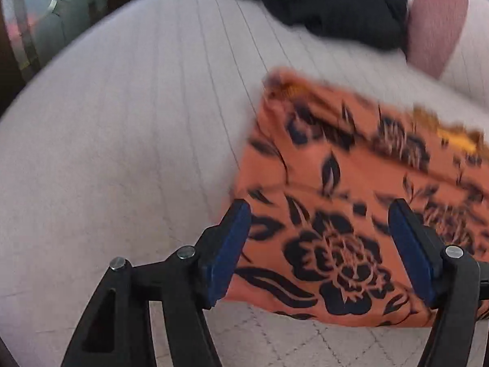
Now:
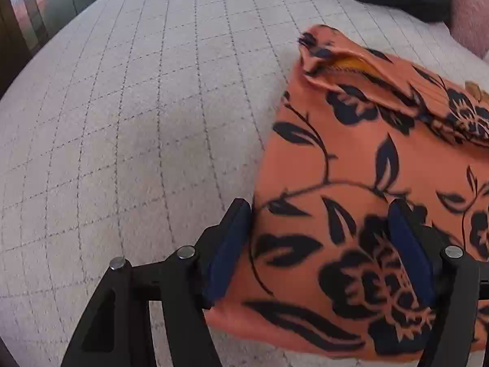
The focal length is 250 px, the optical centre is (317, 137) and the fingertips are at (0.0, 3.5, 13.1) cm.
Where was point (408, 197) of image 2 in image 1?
[349, 197]
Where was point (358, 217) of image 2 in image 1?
[310, 209]
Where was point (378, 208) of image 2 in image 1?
[325, 204]
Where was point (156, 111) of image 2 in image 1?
[151, 137]
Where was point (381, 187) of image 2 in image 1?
[327, 189]
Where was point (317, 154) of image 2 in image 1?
[279, 164]
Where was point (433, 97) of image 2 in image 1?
[367, 125]
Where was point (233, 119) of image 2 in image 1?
[213, 143]
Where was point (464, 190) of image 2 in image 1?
[400, 193]
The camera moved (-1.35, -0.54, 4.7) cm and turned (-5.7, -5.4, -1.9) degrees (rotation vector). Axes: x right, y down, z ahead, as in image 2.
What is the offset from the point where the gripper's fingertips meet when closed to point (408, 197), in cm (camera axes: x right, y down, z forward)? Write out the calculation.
Match in image 1: (349, 197)
Lens distortion: too large to triangulate
Depth by eye ≈ 13.1 cm
Right of the camera ≈ 5.1 cm
Down from the camera ≈ 3.4 cm
Offset = (right, down, depth) - fingertips = (5.1, 3.4, 13.1) - (0.0, 3.5, 13.1) = (5.1, -0.1, 0.0) cm
Between the fingers? no
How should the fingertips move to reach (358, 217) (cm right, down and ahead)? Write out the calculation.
Match in image 1: (310, 209)
Lens distortion: too large to triangulate
Depth by eye ≈ 11.4 cm
Right of the camera ≈ 1.9 cm
Down from the camera ≈ 3.8 cm
Offset = (right, down, depth) - fingertips = (1.9, 3.8, 11.4) - (0.0, 3.5, 13.1) = (1.9, 0.3, -1.7) cm
Between the fingers? yes
